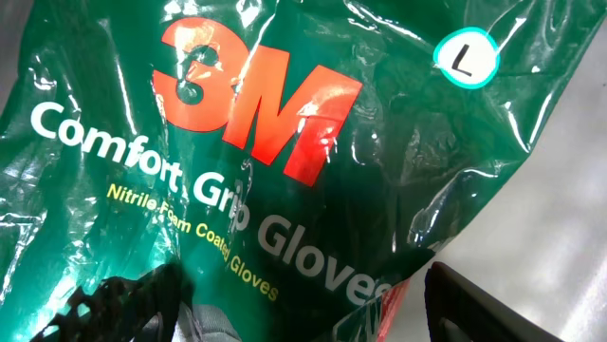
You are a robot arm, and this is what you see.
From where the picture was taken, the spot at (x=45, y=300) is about 10.6 cm away.
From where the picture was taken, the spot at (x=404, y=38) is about 10.7 cm away.
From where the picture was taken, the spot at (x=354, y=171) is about 10.2 cm away.
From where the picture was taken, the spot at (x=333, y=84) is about 10.5 cm away.
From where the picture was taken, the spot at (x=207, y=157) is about 10.5 cm away.
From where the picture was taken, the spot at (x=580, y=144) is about 11.2 cm away.
